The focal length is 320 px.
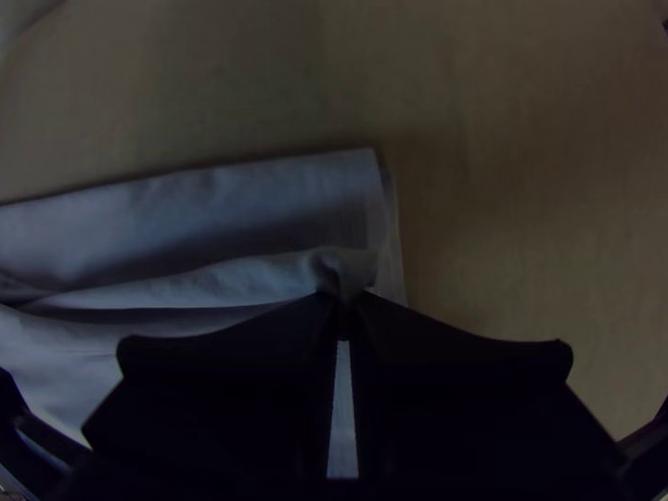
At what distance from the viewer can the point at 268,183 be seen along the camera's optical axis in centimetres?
12.9

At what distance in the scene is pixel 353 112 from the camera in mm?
140

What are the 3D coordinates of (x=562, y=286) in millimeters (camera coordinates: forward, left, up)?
(137, -120, -23)

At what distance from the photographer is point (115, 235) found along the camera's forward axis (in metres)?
0.138

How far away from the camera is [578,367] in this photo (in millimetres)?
139

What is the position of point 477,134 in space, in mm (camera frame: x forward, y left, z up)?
(136, -70, 55)

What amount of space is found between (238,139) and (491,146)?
0.124 meters

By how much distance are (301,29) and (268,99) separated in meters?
0.045

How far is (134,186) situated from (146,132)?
1.48 inches

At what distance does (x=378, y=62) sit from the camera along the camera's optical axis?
13.7 centimetres

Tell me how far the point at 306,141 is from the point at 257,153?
0.025 m

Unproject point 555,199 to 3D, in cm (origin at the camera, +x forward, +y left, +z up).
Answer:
(13.5, -11.4, 2.3)

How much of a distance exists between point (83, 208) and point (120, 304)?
5.9 cm

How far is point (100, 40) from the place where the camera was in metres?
0.149

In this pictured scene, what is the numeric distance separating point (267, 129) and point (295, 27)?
2.41 inches

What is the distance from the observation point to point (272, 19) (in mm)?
139

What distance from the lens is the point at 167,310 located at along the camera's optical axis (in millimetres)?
138

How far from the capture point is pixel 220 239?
134 mm
